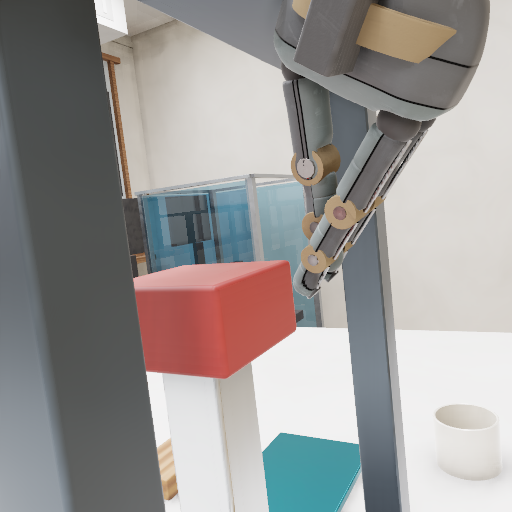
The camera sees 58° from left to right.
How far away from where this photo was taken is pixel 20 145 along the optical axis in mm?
89

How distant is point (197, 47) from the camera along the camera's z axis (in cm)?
405.1

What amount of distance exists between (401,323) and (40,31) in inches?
144.41

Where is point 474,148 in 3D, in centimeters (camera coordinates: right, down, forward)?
(147.7, -72.6, 312.9)

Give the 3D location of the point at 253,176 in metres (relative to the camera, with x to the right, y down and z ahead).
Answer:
(-0.014, -0.438, 2.551)

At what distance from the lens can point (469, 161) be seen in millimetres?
3154

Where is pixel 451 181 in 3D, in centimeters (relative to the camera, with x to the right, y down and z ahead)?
(136.2, -51.9, 322.5)

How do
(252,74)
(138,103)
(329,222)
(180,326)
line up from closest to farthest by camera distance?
(180,326) < (329,222) < (252,74) < (138,103)

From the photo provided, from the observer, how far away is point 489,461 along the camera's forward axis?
54.7cm

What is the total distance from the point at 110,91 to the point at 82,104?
4444 millimetres

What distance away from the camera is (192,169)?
4256mm

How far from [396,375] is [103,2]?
3463 mm

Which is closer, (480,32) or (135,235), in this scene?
(480,32)

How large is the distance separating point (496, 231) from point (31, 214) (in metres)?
3.48

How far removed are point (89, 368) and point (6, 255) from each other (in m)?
0.03

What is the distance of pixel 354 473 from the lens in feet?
1.88

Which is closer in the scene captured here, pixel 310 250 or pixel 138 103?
pixel 310 250

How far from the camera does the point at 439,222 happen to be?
129.93 inches

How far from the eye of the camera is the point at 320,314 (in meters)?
3.35

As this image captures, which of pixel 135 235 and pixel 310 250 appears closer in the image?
pixel 310 250

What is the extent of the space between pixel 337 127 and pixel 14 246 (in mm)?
266

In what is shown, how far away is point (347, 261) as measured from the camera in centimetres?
32.9

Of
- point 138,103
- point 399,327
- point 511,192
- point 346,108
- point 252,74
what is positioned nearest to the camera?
point 346,108
